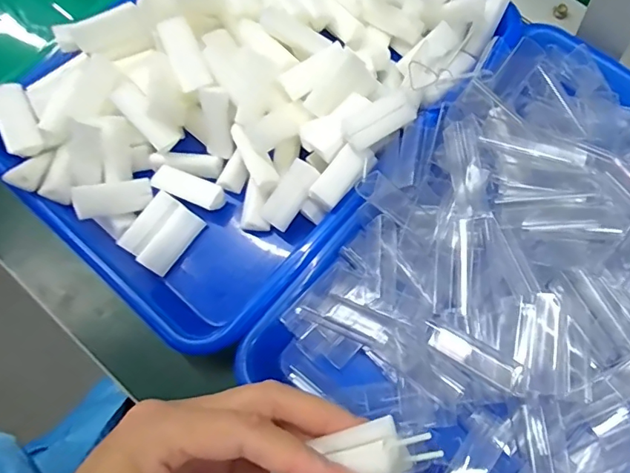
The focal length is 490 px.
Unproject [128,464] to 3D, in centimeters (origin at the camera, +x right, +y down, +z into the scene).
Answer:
(-7.0, 8.9, 20.5)

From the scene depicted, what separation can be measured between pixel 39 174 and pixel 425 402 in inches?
11.32

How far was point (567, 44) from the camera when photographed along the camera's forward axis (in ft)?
1.090

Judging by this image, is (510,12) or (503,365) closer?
(503,365)

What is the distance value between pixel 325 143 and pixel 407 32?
0.112 m

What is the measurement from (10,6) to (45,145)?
0.173m

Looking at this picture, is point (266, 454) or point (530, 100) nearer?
point (266, 454)

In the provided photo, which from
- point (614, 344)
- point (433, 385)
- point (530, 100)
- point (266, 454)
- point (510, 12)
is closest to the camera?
point (266, 454)

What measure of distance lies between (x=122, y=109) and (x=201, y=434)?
23.5 cm

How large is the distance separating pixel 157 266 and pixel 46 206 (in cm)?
8.2

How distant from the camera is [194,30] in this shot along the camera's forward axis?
360mm

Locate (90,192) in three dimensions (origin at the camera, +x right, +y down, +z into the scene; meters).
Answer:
(-0.140, -0.027, 0.353)

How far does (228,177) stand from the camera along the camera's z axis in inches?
14.12

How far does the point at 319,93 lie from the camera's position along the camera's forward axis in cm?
32.9

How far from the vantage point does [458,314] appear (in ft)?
0.914

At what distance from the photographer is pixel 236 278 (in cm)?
35.1

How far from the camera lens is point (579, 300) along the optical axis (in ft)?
0.849

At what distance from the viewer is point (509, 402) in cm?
26.2

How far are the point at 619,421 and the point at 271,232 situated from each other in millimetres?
246

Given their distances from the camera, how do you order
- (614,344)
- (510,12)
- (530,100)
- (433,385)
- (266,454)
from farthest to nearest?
1. (510,12)
2. (530,100)
3. (433,385)
4. (614,344)
5. (266,454)

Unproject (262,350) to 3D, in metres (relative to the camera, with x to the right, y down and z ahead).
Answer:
(-0.030, 0.071, 0.314)

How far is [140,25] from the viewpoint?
0.368m

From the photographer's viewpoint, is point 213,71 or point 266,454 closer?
point 266,454
